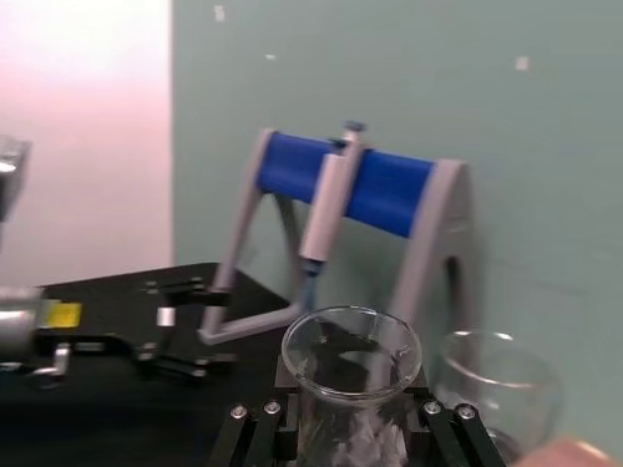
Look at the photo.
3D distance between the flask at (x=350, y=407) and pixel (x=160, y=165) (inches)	40.7
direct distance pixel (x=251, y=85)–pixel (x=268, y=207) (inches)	8.0
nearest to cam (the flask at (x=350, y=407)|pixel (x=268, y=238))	flask at (x=350, y=407)
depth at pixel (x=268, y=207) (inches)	31.7
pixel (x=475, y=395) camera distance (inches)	15.0
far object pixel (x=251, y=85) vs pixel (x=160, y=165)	pixel (x=160, y=165)
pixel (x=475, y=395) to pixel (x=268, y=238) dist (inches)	19.3
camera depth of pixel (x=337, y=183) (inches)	18.1
